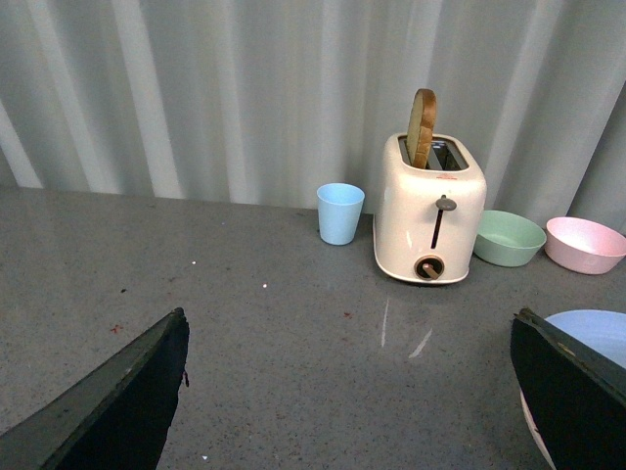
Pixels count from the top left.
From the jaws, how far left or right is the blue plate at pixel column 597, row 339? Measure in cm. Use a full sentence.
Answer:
In the left-right direction, the blue plate at pixel column 597, row 339 is displaced from the claw by 29.8 cm to the right.
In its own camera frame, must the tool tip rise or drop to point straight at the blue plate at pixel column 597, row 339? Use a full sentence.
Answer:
In the camera picture, the vertical way to aim at the blue plate at pixel column 597, row 339 is down.
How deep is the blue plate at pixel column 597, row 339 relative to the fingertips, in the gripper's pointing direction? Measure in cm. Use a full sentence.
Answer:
Depth-wise, along the approach, the blue plate at pixel column 597, row 339 lies in front of the fingers by 23.0 cm.
